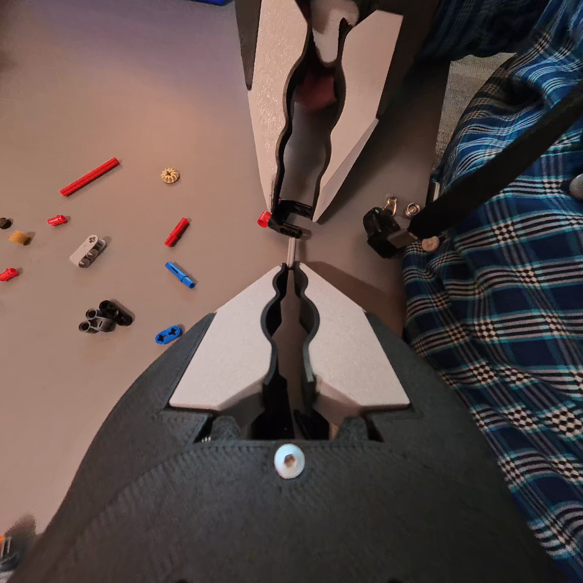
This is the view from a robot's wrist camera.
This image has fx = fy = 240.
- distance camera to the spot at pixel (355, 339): 8.3 centimetres
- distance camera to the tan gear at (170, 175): 19.1 centimetres
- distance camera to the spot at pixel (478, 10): 17.5 centimetres
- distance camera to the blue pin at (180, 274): 16.2 centimetres
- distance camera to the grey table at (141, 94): 21.8 centimetres
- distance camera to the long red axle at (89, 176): 18.8 centimetres
